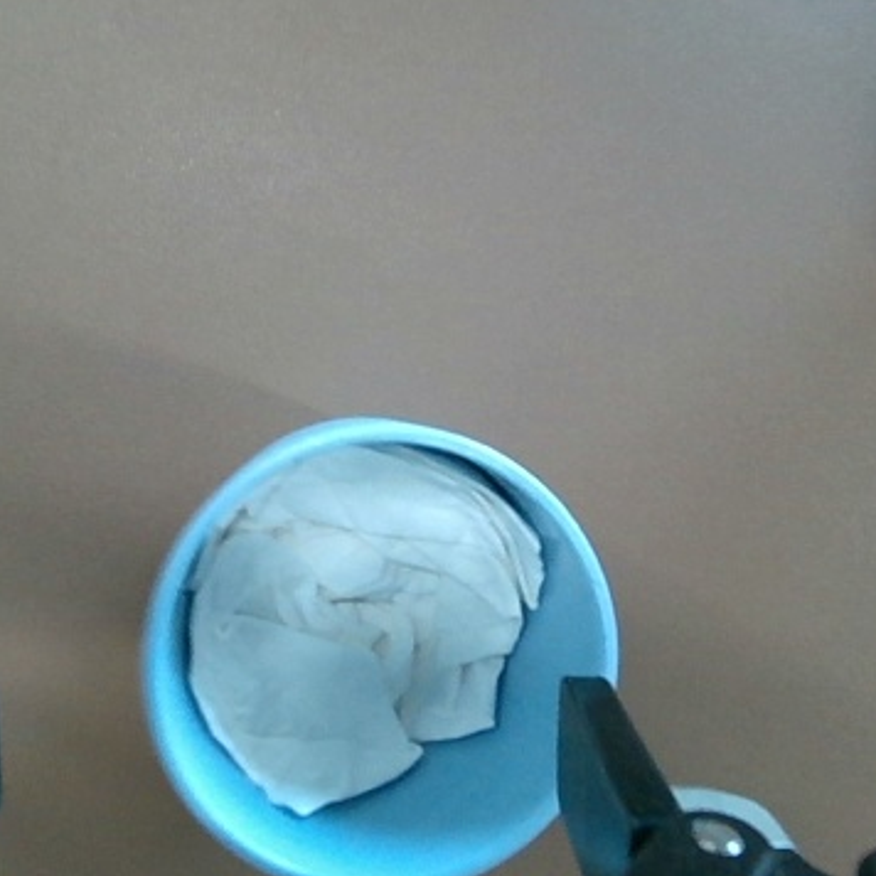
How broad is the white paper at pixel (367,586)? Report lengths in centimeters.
approx. 7.5 cm
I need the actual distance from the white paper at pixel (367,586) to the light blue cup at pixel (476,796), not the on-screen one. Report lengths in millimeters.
approx. 44 mm
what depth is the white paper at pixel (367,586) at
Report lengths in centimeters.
approx. 19.3 cm
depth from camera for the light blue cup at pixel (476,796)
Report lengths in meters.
approx. 0.180 m
